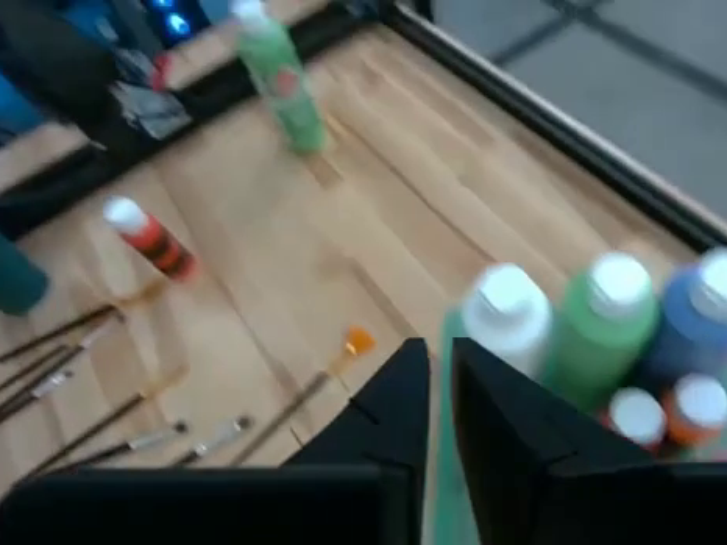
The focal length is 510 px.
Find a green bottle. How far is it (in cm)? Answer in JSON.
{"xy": [609, 313], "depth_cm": 26.1}
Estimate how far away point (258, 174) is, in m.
0.57
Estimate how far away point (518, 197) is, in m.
0.49
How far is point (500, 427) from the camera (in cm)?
7.4
